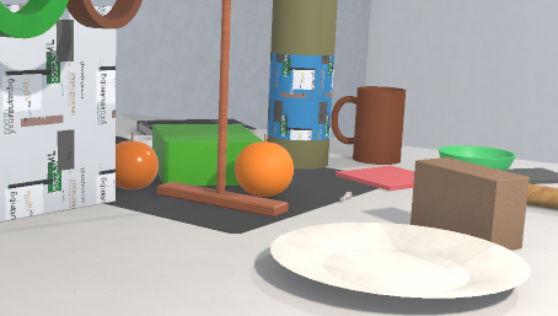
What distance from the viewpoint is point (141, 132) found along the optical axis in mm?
1456

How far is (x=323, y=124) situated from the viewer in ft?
3.966

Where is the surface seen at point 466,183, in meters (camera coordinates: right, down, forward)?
(0.180, 0.025, 0.858)

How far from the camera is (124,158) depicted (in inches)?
39.56

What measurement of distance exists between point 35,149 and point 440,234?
1.360 ft

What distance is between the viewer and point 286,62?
1183 mm

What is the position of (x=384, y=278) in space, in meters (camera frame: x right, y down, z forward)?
(0.088, 0.101, 0.738)

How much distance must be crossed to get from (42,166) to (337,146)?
1.991ft

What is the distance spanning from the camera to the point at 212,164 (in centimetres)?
106.9

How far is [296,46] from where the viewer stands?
1175 mm

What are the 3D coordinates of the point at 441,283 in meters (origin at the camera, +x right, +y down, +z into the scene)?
(0.134, 0.104, 0.734)

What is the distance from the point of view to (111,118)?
95.2 cm

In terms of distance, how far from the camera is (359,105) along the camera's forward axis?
1.268m

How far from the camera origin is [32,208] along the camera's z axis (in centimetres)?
89.2
